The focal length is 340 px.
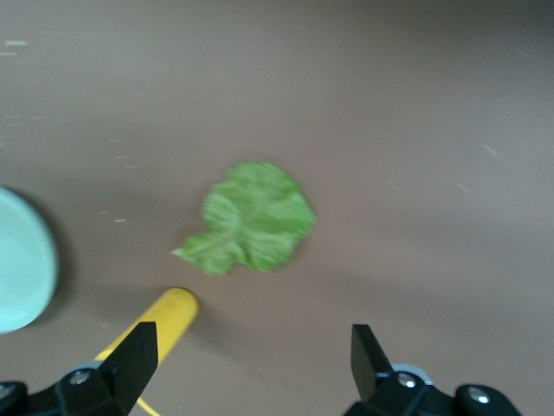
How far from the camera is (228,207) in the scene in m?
0.372

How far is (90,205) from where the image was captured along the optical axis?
411mm

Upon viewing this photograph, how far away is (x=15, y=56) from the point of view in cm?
38.4

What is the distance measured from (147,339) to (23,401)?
46 mm

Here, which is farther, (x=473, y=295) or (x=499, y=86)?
(x=473, y=295)

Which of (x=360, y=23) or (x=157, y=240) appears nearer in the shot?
(x=360, y=23)

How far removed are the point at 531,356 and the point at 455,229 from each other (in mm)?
179

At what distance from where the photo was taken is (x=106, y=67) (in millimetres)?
374

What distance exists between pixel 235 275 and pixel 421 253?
0.218 metres

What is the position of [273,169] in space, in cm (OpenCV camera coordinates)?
(-0.7, -4.4, 37.1)

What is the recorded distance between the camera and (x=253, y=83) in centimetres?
36.0

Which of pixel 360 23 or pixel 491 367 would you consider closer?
pixel 360 23

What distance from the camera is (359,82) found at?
347mm

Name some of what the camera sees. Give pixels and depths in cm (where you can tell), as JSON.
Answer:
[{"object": "bottle", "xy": [160, 324]}, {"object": "leaf", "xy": [249, 217], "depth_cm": 38.3}]

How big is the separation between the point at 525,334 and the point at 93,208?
1.751 feet

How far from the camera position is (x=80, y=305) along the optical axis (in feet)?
1.449

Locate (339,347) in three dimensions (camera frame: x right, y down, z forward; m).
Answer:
(0.074, 0.170, 0.410)

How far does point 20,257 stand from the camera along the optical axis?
0.432 metres
